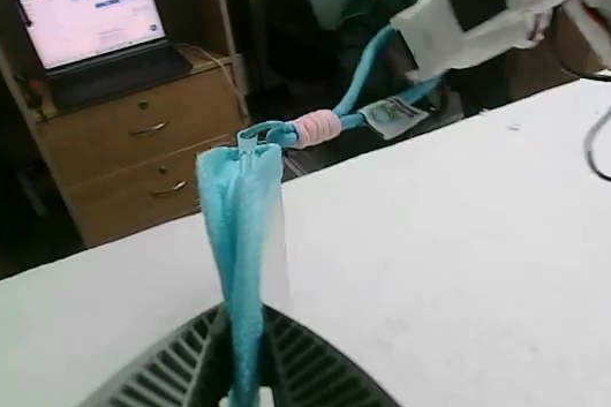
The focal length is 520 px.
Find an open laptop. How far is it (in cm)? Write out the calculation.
Position in the image: (88, 10)
Endpoints: (33, 48), (159, 14)
Span in pixels = √((159 - 33)² + (48 - 14)²) = 131 px
Real span ≈ 32.6 cm
Distance = focal length · real span / span in pixels = 520 · 32.6 / 131 = 129.4 cm
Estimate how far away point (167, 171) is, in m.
1.370
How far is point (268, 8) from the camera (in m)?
2.031
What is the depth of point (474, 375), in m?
0.403
